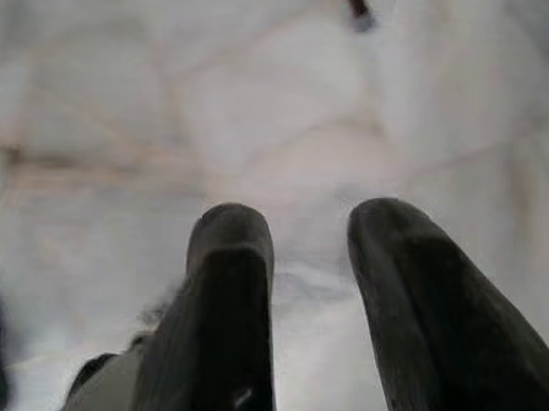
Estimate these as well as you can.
front-most of the spot at (49, 180), the spot at (531, 125):
The spot at (49, 180)
the spot at (381, 32) depth value:
70cm
the spot at (392, 23) / the spot at (531, 125) distance:
31cm
